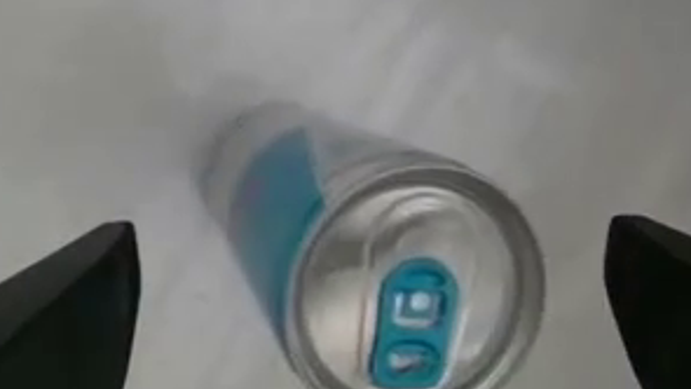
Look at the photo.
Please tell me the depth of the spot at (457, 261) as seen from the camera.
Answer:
It's 15.0 cm away.
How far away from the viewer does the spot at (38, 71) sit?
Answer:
Roughly 24.4 cm.
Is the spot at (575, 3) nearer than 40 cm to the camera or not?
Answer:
yes
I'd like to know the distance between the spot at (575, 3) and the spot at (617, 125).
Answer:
Close to 5.3 cm.
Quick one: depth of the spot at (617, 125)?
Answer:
Depth: 31.1 cm.
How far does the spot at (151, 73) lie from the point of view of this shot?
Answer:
It's roughly 25.4 cm from the lens.
